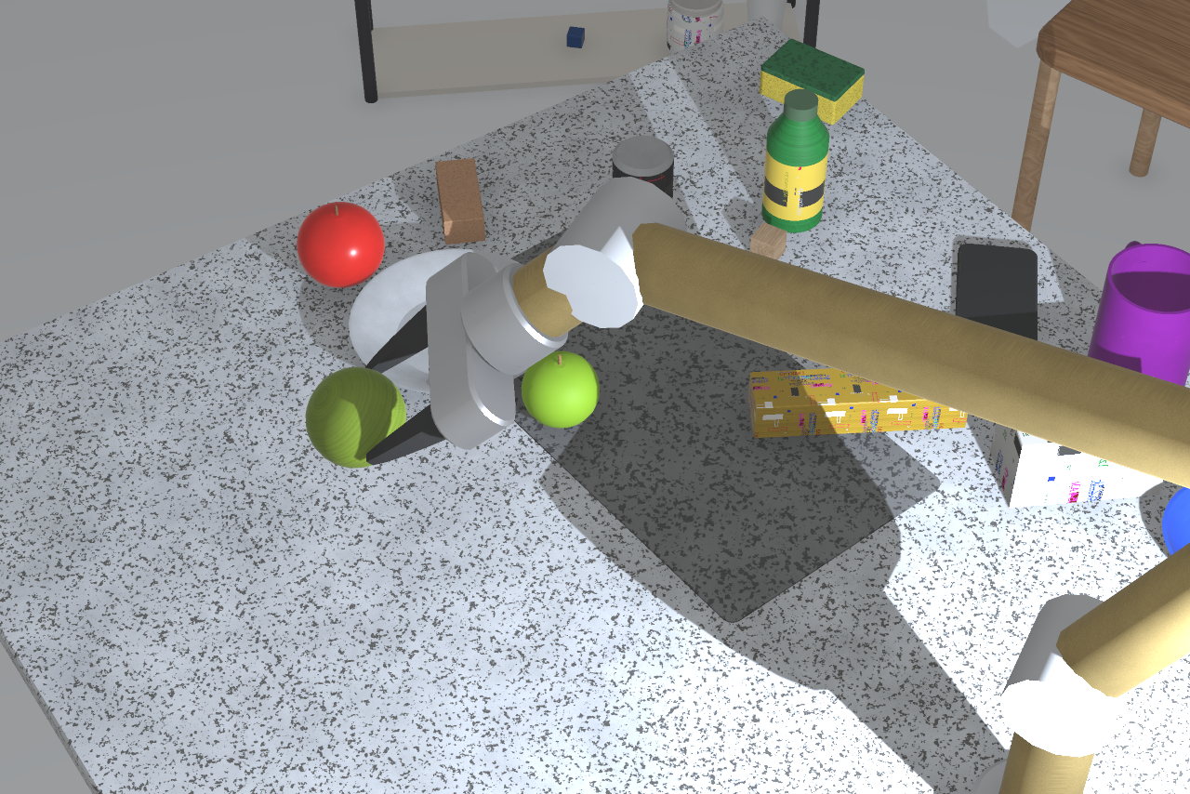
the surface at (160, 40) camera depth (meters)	3.34
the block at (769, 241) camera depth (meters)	1.89
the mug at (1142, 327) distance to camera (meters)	1.71
